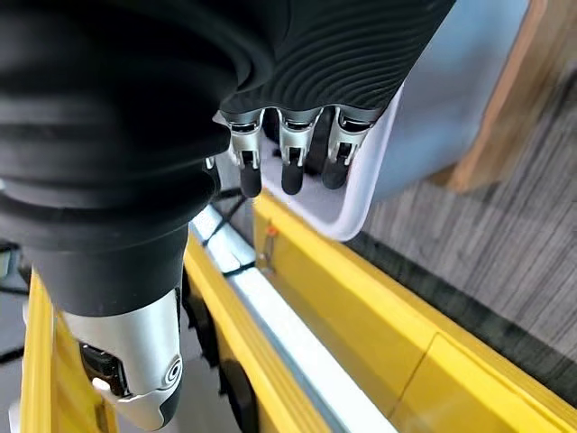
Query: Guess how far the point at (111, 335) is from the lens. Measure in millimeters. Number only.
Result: 74
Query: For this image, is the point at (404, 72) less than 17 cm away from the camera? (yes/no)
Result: Yes
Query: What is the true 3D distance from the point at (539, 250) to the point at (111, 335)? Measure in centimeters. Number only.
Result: 80.0
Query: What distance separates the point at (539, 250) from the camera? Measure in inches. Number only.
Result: 23.6
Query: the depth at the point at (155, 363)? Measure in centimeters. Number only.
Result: 8.5
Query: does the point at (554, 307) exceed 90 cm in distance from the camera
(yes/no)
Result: No
